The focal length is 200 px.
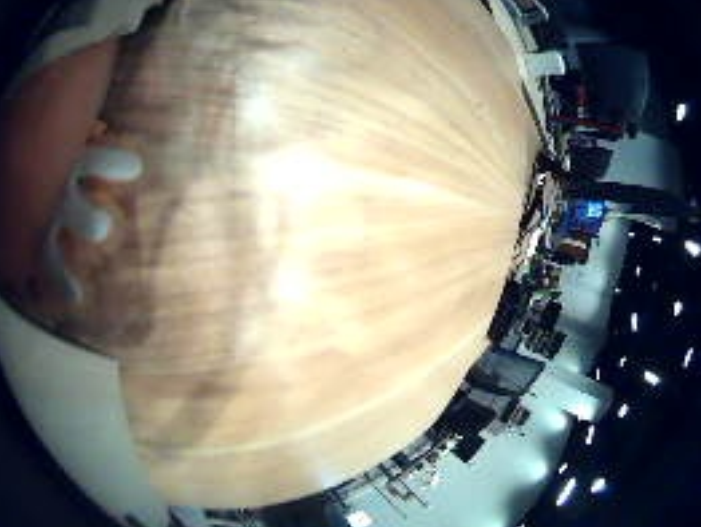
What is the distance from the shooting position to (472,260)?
156 millimetres

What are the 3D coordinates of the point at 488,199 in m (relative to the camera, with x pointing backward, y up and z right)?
(-0.144, 0.049, 0.118)

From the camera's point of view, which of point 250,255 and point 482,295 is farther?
point 482,295

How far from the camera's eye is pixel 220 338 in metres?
0.066

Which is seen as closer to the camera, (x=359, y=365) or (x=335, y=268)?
(x=335, y=268)

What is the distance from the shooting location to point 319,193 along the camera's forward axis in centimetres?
6.6

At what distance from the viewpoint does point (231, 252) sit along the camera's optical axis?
58 millimetres

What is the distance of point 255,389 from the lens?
0.083 metres

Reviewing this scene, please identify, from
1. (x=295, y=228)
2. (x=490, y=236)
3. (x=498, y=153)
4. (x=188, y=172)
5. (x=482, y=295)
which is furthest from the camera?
(x=482, y=295)

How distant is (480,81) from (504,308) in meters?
0.522

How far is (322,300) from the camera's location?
0.275 ft

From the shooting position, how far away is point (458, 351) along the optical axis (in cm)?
22.7

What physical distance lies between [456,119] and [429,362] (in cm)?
20.0

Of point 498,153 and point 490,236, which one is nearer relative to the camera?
point 498,153

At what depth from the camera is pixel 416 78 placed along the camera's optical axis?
2.70 inches

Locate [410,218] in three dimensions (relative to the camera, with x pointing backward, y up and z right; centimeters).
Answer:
(-9.6, 2.2, 3.0)

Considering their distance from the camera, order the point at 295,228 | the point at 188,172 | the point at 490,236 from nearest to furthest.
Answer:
the point at 188,172 < the point at 295,228 < the point at 490,236

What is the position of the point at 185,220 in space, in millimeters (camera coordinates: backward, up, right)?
(-47, 10, -48)

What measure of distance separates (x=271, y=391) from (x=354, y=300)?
6.2 cm

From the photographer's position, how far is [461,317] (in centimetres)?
18.5

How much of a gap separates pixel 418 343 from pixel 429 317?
0.024 m

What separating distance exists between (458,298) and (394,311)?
84mm

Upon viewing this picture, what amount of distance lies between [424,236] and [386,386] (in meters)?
0.120
